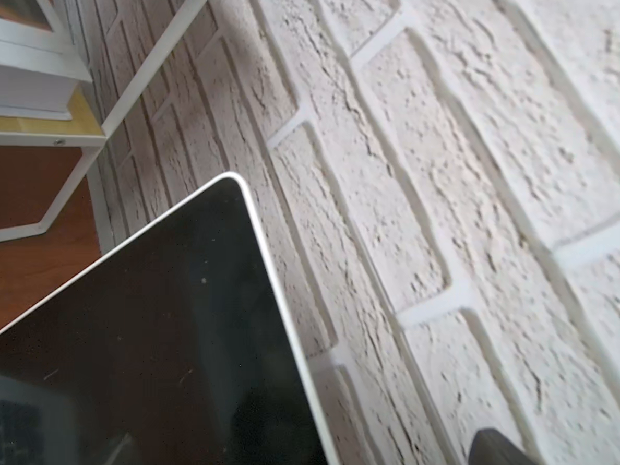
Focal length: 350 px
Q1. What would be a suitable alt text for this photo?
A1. Dark screen with a pale edge against a white brick-patterned wall.

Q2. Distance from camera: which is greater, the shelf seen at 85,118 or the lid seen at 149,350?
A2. Out of the shelf seen at 85,118 and the lid seen at 149,350, the one further from the camera is the shelf.

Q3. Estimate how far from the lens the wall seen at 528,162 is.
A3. The distance between the camera and the wall seen at 528,162 comes out to 19.3 centimetres.

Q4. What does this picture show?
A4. A tilted view shows a dark, glossy screen with a thin light rim in front of a white brick-patterned wall, with part of a white-framed shelf unit at the left.

